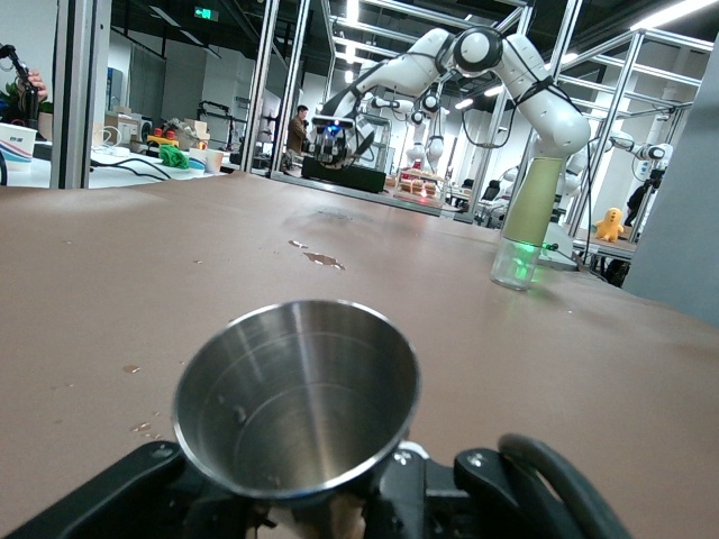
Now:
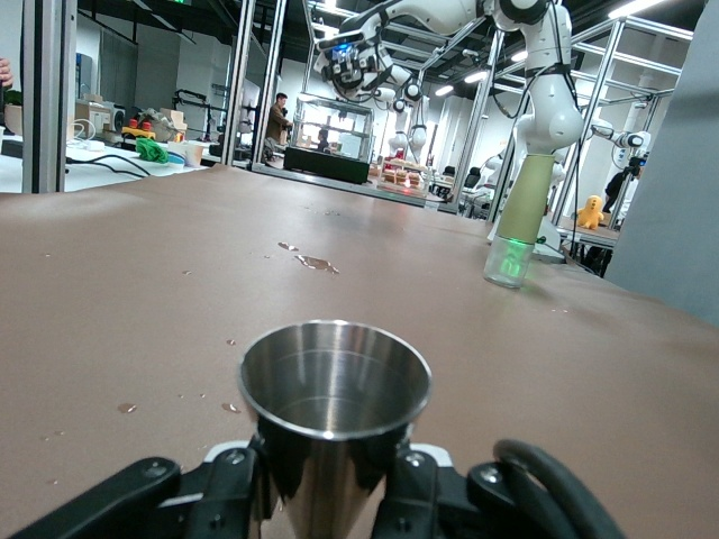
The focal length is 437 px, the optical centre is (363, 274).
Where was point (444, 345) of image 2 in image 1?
[442, 335]
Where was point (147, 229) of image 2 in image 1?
[164, 224]
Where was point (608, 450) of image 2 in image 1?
[596, 434]
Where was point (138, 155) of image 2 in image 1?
[161, 161]
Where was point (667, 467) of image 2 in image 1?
[655, 452]
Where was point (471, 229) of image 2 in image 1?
[484, 237]
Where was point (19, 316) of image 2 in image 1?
[39, 290]
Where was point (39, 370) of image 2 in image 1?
[54, 334]
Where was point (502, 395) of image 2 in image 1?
[495, 381]
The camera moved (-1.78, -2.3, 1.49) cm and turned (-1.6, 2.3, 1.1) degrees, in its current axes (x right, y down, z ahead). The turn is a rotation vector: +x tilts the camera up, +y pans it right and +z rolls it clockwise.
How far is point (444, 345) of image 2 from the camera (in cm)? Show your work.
Match in image 1: (442, 335)
Lens distortion: small
With the camera's turn undone = (442, 335) rotated by (1.6, -2.3, -1.1) degrees = (425, 321)
Parallax in y = 321 - 345 = -24 px
Pixels from centre = 321 - 274 = 47 px
Depth = (focal length * move down - pixels from centre * move ahead) / parallax = (437 * (-2.3) - 47 * 1.49) / (-24) = (-1005.1 - 70.03) / (-24) = -1075.13 / (-24) = 44.8 cm
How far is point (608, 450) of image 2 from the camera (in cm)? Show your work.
Match in image 1: (596, 434)
Lens distortion: small
With the camera's turn undone = (596, 434) rotated by (1.6, -2.3, -1.1) degrees = (575, 413)
Parallax in y = 413 - 450 = -37 px
Pixels from centre = 413 - 274 = 139 px
Depth = (focal length * move down - pixels from centre * move ahead) / parallax = (437 * (-2.3) - 139 * 1.49) / (-37) = (-1005.1 - 207.11) / (-37) = -1212.21 / (-37) = 32.8 cm
